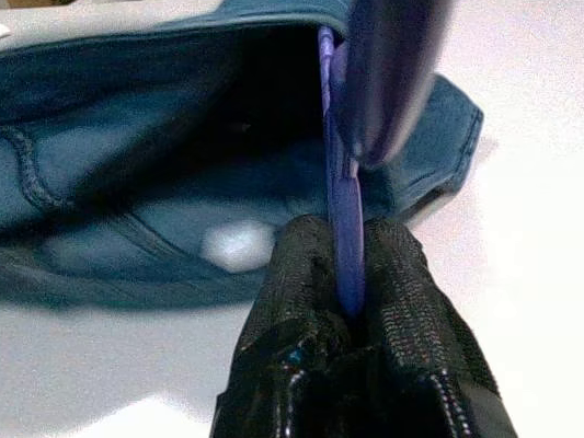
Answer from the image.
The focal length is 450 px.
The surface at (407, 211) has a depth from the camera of 23.5cm.
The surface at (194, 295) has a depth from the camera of 20.1cm.
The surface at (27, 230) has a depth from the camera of 20.4cm.
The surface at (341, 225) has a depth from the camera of 7.3cm.
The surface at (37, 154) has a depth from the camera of 19.8cm.
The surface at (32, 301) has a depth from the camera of 20.5cm.
